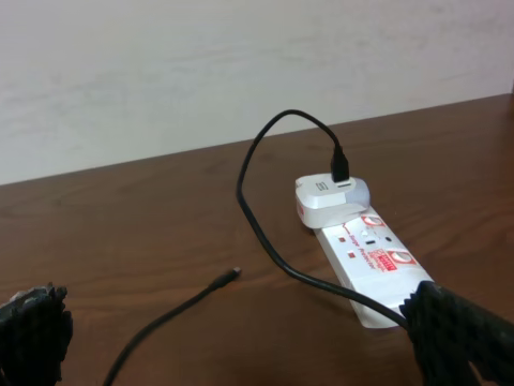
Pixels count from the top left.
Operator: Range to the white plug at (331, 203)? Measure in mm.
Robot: Its depth is about 330 millimetres.
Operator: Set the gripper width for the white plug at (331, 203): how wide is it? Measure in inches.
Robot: Approximately 2.8 inches.
